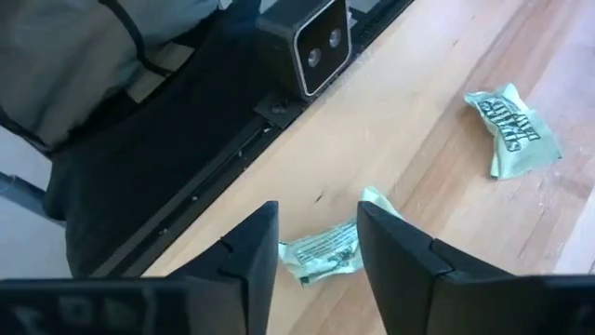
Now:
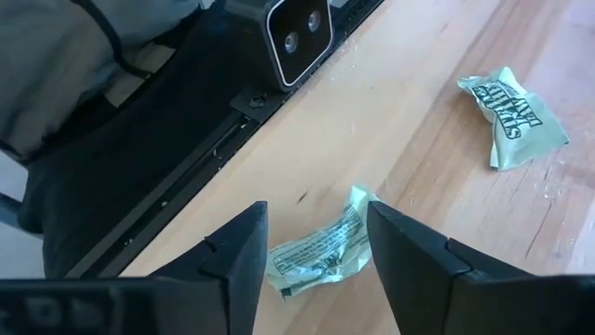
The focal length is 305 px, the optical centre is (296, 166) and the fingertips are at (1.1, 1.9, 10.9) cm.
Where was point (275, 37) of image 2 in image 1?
[301, 53]
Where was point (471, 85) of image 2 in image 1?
[477, 99]
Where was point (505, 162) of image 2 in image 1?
[504, 172]
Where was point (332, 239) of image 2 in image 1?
[346, 235]
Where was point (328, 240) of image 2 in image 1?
[343, 236]
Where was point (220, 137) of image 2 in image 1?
[245, 140]
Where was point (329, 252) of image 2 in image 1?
[343, 247]
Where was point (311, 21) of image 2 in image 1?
[333, 38]
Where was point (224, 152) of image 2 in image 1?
[249, 153]
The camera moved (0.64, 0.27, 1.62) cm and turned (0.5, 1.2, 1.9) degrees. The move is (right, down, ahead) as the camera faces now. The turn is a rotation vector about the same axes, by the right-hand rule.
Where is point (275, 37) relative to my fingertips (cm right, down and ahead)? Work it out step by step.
Same point in image 1: (301, 53)
Lens distortion: small
Without the rotation = (301, 53) rotated by (-0.5, -1.2, -1.9) degrees = (291, 56)
Disparity in y = 56 − 37 = 19 px
Pixels from centre = 56 − 166 = -110 px
Depth = (focal length × move down − pixels from centre × move ahead) ÷ disparity = (305 × 0.27 − (-110) × 1.62) ÷ 19 = (82.35 − (-178.2)) ÷ 19 = 260.55 ÷ 19 = 13.7 cm
Right of the camera = (x − centre x) × depth ÷ focal length = (275 − 296) × 13.7 ÷ 305 = -0.9 cm
Down from the camera = (y − centre y) × depth ÷ focal length = (37 − 166) × 13.7 ÷ 305 = -5.8 cm
From the fingertips = (right, down, depth) − fingertips = (-0.9, -5.8, 13.7) − (1.1, 1.9, 10.9) = (-2.0, -7.7, 2.8) cm
Would closing now pinch that exact spot? no
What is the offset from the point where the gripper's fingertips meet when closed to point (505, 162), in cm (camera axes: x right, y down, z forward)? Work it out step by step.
Same point in image 1: (504, 172)
Lens distortion: small
Without the rotation = (504, 172) rotated by (-0.5, -1.2, -1.9) degrees = (495, 168)
Disparity in x = 495 − 505 = -10 px
Pixels from centre = 495 − 296 = 199 px
Depth = (focal length × move right − pixels from centre × move ahead) ÷ disparity = (305 × 0.64 − 199 × 1.62) ÷ (-10) = (195.2 − 322.38) ÷ (-10) = -127.18 ÷ (-10) = 12.7 cm
Right of the camera = (x − centre x) × depth ÷ focal length = (505 − 296) × 12.7 ÷ 305 = 8.7 cm
Down from the camera = (y − centre y) × depth ÷ focal length = (162 − 166) × 12.7 ÷ 305 = -0.2 cm
From the fingertips = (right, down, depth) − fingertips = (8.7, -0.2, 12.7) − (1.1, 1.9, 10.9) = (7.6, -2.1, 1.8) cm
Would closing now pinch that exact spot? no
